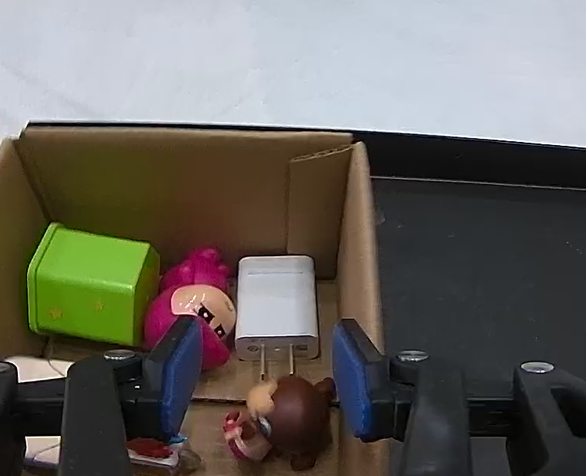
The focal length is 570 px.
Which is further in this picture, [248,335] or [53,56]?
[53,56]

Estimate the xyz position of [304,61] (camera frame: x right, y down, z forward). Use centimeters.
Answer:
(0.9, -12.4, 39.5)

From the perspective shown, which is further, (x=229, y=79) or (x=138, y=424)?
(x=229, y=79)

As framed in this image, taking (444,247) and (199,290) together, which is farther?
(444,247)

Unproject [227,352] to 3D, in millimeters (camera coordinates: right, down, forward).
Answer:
(-25, 45, 224)

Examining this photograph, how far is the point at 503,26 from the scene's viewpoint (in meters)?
0.43

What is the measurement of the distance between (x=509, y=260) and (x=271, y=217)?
13.3cm

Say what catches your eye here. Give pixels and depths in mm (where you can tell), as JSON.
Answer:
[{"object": "cardboard box", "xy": [358, 224], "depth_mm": 191}, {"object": "green cube", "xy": [88, 285], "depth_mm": 212}, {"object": "pink figurine", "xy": [200, 301]}, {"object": "brown-haired figurine", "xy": [289, 416], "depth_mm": 197}, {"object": "black tray", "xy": [520, 270], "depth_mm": 283}, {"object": "white charger", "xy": [277, 308], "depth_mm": 237}]

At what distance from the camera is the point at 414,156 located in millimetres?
307

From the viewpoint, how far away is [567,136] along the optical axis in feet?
1.15

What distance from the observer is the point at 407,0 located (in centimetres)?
44.6

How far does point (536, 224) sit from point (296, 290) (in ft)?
0.48

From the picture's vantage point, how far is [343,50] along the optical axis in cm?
40.3

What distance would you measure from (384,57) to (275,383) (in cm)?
27.3

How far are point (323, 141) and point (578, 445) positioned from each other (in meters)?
0.16

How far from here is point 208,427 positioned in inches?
8.79

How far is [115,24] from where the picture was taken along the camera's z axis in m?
0.43

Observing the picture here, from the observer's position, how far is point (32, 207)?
0.728 feet
